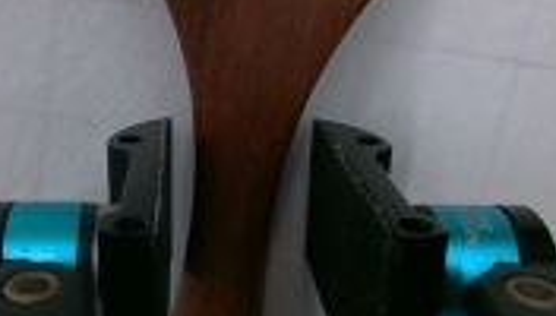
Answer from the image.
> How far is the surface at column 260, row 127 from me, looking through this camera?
about 8.4 centimeters
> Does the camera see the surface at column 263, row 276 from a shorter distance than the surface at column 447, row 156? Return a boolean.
true
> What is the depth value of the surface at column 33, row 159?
about 10.7 centimeters
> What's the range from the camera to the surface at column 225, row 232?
about 8.7 centimeters
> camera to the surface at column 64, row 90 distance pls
about 10.5 centimeters
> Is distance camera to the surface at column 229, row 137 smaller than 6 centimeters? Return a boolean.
false
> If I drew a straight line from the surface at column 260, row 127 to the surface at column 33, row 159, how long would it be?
about 4.4 centimeters
